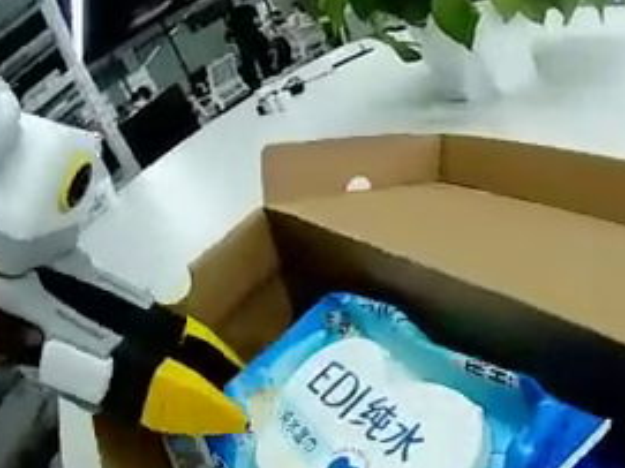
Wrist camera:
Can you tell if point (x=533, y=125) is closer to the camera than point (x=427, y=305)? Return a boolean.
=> false
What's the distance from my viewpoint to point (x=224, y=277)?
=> 12in from the camera.
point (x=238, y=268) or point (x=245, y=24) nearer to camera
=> The nearer one is point (x=238, y=268).
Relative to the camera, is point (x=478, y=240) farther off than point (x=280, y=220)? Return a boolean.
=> false
